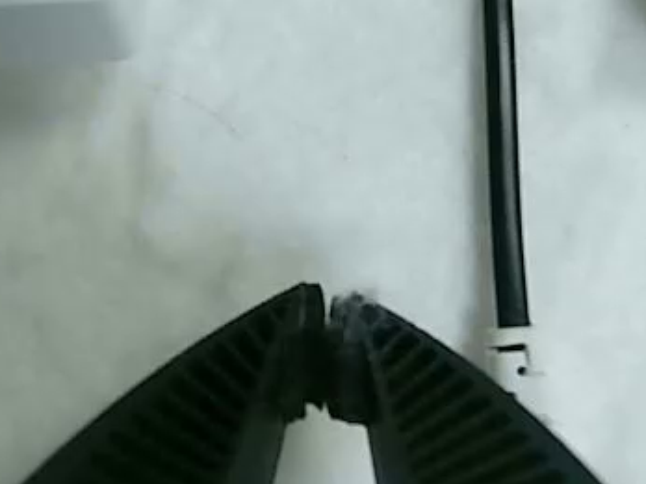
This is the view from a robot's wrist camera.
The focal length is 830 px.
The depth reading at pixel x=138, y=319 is 139mm.
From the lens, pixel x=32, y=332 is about 140mm away.
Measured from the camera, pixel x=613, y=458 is 135mm away.
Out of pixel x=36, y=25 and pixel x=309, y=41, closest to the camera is pixel x=36, y=25.
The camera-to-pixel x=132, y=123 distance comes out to 141mm.
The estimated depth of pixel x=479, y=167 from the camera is 139mm.
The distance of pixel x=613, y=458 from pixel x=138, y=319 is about 80mm.
